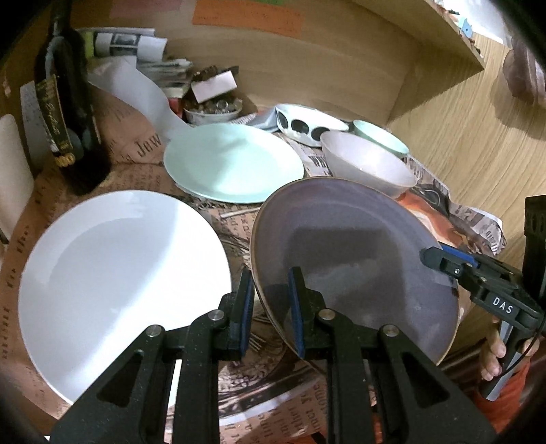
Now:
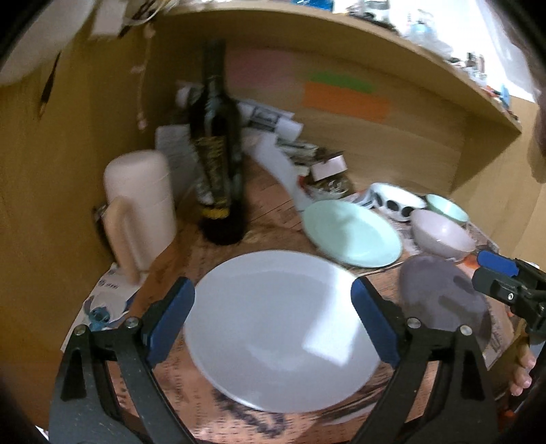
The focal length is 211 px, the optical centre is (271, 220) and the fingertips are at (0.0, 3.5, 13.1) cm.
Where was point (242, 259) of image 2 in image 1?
[77, 211]
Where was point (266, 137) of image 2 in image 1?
[124, 61]
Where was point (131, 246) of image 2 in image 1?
out of view
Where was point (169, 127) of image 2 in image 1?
out of view
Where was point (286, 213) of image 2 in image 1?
[146, 144]
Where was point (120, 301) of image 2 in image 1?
out of view
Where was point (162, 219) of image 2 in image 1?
[14, 179]
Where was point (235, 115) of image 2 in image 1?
[73, 48]
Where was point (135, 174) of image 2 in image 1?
out of view
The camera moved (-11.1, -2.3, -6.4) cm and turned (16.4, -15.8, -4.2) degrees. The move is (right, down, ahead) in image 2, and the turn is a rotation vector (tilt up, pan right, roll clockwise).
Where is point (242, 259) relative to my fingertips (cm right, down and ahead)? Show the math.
Same point in image 1: (77, 211)
Lens distortion: too large to triangulate
Estimated depth ≈ 25.4 cm
Right of the camera = (x − centre x) × depth / focal length = (242 − 271) × 25.4 / 211 = -3.5 cm
Down from the camera = (y − centre y) × depth / focal length = (259 − 220) × 25.4 / 211 = 4.7 cm
From the fingertips = (right, down, depth) − fingertips = (-3.5, 4.7, 25.4) − (0.0, 3.5, 13.1) = (-3.5, 1.2, 12.3) cm
Would the fingertips close on that exact spot? no
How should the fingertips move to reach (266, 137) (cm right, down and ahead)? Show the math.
Same point in image 1: (124, 61)
Lens distortion: too large to triangulate
Estimated depth ≈ 32.0 cm
Right of the camera ≈ -0.9 cm
Down from the camera ≈ -13.3 cm
From the fingertips = (right, down, depth) − fingertips = (-0.9, -13.3, 32.0) − (0.0, 3.5, 13.1) = (-0.9, -16.8, 18.9) cm
Would the fingertips close on that exact spot? no
